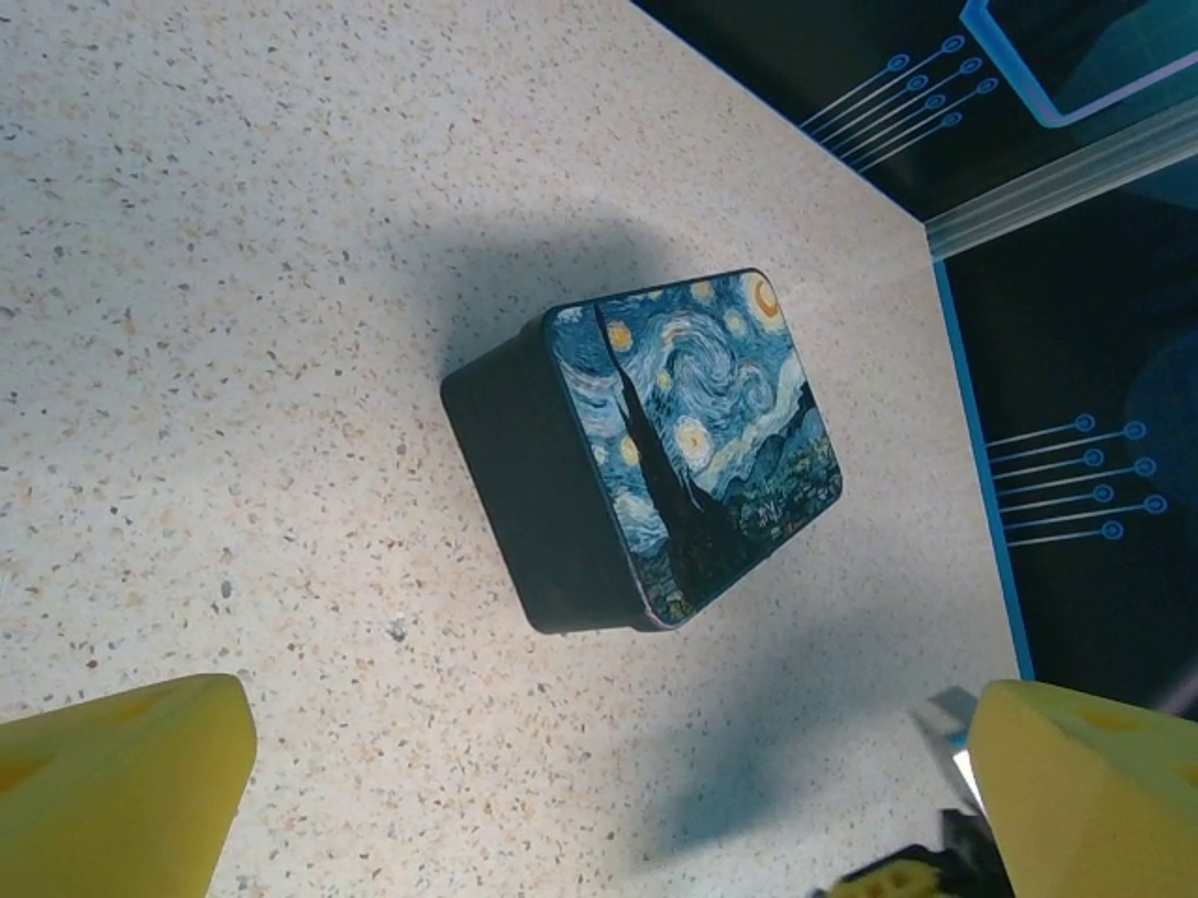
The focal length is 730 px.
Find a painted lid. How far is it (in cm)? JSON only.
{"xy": [701, 421], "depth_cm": 31.4}
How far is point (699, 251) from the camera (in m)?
0.49
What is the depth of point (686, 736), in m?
0.37
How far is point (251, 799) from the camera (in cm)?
22.9
